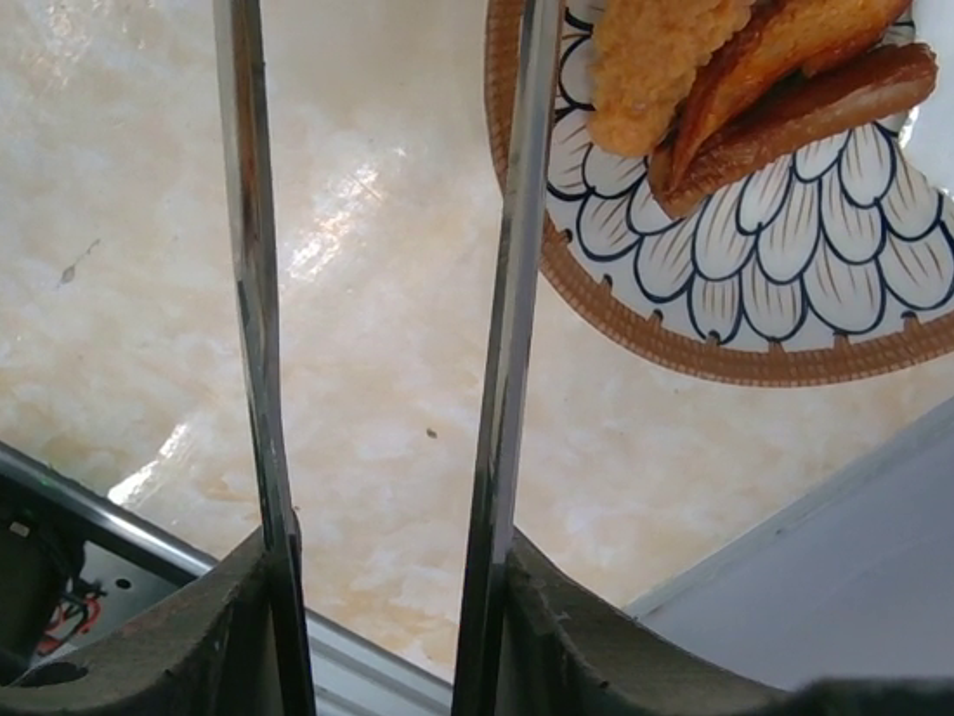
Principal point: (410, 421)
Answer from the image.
**Could you work out the 3D offset from the gripper's fingertips to the orange-brown fried food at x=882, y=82? Three numbers please, in m, along the camera axes: x right, y down, z forward.**
(0.119, -0.103, 0.032)

